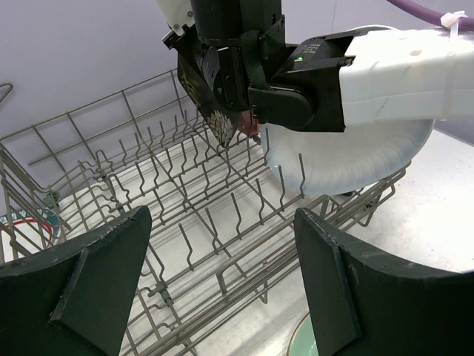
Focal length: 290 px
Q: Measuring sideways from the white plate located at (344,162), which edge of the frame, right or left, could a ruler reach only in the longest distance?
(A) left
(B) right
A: A
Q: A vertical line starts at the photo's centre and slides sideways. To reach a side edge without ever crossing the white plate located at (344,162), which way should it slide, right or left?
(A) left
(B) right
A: A
